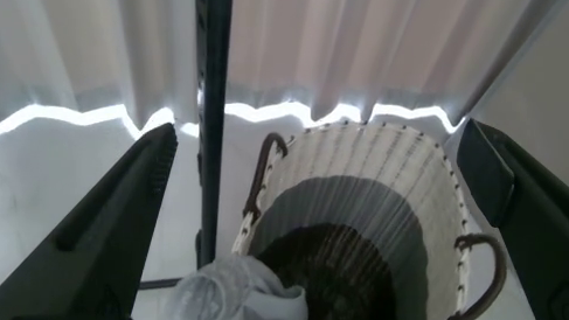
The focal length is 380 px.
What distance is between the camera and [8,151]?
1.070 m

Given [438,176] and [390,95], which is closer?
[438,176]

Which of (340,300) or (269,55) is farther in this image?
(269,55)

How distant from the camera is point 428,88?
1273mm

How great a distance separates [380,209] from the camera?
826mm

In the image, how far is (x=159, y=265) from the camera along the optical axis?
3.042ft

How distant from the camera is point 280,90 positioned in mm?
1207

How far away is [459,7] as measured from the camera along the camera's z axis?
3.391ft

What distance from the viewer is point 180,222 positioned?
3.327ft

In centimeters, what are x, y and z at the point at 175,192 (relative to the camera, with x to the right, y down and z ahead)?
(-30.7, 9.0, 107.1)

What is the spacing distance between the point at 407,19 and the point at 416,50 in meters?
0.133

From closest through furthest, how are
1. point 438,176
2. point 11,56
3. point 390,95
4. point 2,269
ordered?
point 438,176
point 2,269
point 11,56
point 390,95

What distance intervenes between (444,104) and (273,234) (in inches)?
35.39

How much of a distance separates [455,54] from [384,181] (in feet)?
2.076

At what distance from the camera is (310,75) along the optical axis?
1170 mm

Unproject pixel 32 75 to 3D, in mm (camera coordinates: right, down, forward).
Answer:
(-745, -250, 1097)

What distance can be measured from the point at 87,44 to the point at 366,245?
36.16 inches

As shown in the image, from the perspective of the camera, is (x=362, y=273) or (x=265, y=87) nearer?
(x=362, y=273)

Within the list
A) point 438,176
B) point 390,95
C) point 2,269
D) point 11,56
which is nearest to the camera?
point 438,176

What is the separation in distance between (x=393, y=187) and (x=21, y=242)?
2.880 feet

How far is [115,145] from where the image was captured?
1.152 meters

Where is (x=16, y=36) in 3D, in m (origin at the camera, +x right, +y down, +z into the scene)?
(-0.722, -0.333, 0.997)

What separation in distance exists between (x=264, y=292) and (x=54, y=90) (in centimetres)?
105.4
